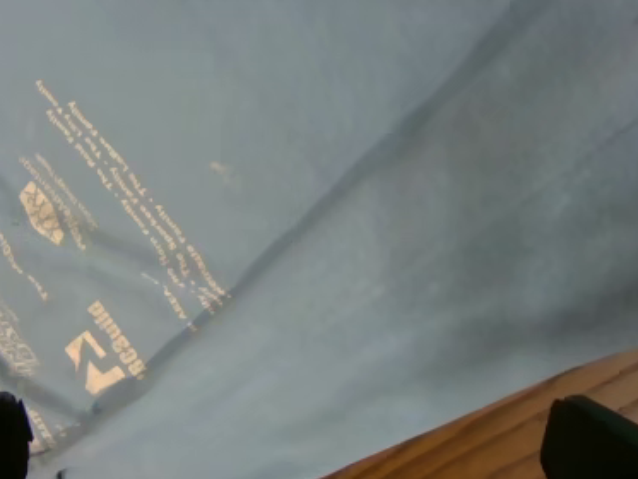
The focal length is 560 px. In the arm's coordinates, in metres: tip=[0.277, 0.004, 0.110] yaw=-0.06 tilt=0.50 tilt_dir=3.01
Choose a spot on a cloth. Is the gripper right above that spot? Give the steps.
Cloth: at (262, 178)
Where the gripper would land: (454, 205)
Gap right in the picture ≈ -0.080 m
Gap up in the picture ≈ -0.004 m
Picture right, in the arm's axes = (cos(yaw), sin(yaw)) = (cos(-0.06), sin(-0.06)) = (0.998, -0.060)
Picture up, in the arm's axes = (-sin(yaw), cos(yaw)) = (0.060, 0.998)
Move = gap right · picture right + gap up · picture up = -0.080 · (0.998, -0.060) + (-0.004) · (0.060, 0.998) = (-0.080, 0.001) m
New position = tip + move = (0.277, 0.004) + (-0.080, 0.001) = (0.197, 0.005) m
Distance to move = √((-0.080)² + 0.001²) = 0.080 m
Lined up (within 0.02 m)? 0.080 ≥ 0.02, so no
